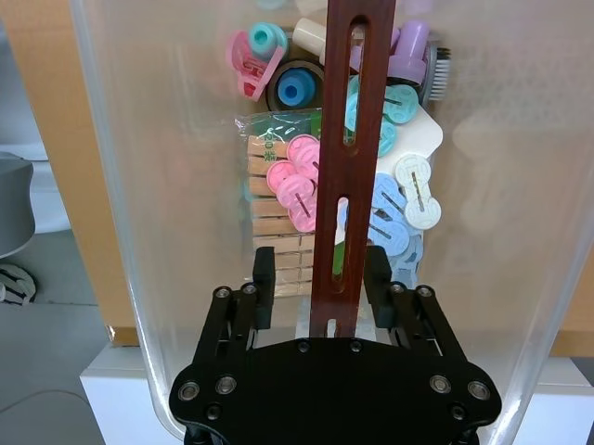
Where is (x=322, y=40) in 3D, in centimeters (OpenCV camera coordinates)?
(1.8, -12.1, 23.9)

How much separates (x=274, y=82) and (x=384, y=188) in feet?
0.358

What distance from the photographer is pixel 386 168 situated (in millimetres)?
266

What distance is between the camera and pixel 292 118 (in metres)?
0.259

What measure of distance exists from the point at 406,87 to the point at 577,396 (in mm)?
315

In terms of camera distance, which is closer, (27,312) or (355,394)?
(355,394)

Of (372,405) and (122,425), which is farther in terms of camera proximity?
(122,425)

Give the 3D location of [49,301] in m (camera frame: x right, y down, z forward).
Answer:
(-0.701, 0.225, 1.028)

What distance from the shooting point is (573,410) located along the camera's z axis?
0.329 meters

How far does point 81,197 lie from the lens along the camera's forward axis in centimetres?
33.7

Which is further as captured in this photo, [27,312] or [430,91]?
[27,312]

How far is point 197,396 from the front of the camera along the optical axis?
0.106m

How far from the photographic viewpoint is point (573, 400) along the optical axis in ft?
1.065

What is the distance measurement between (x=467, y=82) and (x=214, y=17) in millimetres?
183

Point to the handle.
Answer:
[351,140]

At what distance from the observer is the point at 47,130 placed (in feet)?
1.032

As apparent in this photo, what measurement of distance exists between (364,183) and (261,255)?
0.201 feet

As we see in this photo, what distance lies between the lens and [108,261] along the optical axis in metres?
0.362
